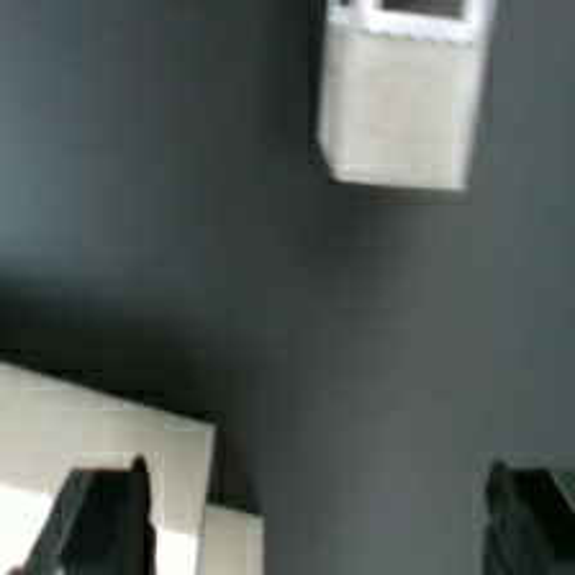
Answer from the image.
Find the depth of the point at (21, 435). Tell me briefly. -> About 11.4 cm from the camera.
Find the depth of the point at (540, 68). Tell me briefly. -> About 12.1 cm from the camera.
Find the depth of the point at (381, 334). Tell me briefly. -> About 13.4 cm from the camera.
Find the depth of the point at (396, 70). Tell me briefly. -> About 8.4 cm from the camera.
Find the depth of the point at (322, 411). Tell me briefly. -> About 13.9 cm from the camera.
